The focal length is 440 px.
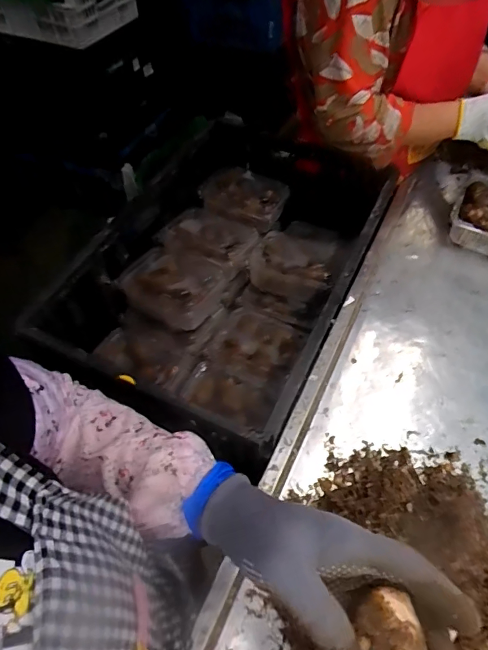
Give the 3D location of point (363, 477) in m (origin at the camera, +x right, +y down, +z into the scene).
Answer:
(0.148, 0.189, 0.541)

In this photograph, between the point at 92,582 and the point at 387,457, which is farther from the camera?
the point at 387,457

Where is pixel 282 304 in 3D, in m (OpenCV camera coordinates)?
(0.070, -0.036, 0.790)

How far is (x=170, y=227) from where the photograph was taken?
0.836m

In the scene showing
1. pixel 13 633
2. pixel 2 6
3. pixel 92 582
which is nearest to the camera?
pixel 13 633

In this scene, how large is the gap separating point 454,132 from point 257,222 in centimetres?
35.9

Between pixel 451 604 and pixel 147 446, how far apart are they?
226mm

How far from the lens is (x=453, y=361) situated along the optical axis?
647 millimetres

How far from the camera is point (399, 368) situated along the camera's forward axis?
2.081ft

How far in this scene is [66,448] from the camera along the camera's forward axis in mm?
348

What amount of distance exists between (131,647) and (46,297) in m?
0.491

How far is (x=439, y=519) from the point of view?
49.2 cm

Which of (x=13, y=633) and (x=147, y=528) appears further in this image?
(x=147, y=528)

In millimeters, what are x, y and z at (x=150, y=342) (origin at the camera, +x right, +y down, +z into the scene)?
(-162, 31, 754)

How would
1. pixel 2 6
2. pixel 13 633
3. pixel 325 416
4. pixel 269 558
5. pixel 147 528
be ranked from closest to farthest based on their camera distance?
pixel 13 633 < pixel 269 558 < pixel 147 528 < pixel 325 416 < pixel 2 6

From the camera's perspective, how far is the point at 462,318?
0.687 metres

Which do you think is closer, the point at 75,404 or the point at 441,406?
the point at 75,404

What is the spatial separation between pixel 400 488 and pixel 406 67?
609mm

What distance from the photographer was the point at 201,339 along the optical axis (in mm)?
753

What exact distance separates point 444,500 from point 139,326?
1.769 ft

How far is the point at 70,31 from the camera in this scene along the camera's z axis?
146.6 centimetres

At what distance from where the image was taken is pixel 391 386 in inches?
24.44

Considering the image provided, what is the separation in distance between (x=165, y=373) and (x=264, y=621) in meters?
0.380
